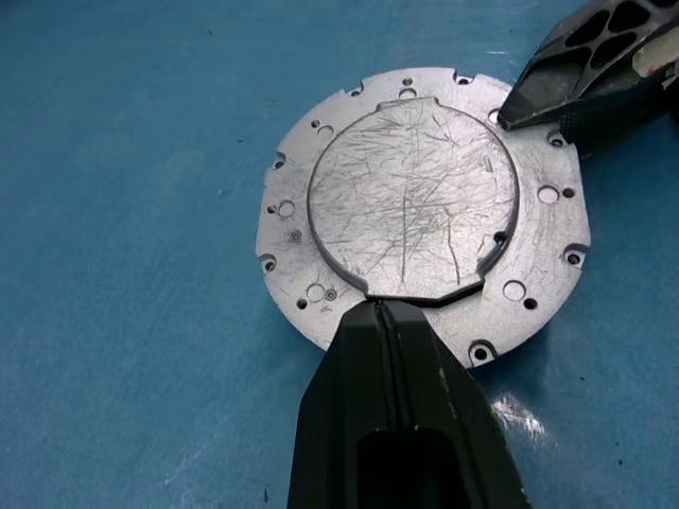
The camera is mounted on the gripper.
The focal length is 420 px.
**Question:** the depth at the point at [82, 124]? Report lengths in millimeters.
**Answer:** 233

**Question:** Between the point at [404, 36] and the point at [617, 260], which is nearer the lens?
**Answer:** point at [617, 260]

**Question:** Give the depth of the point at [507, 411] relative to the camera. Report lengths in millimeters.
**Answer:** 124

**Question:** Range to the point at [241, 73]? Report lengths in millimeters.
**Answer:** 232

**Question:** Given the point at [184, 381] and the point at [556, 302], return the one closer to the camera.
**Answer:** point at [556, 302]

